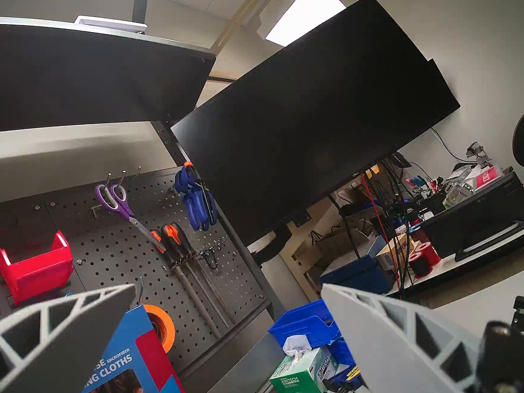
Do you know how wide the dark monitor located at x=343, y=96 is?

13.5 inches wide.

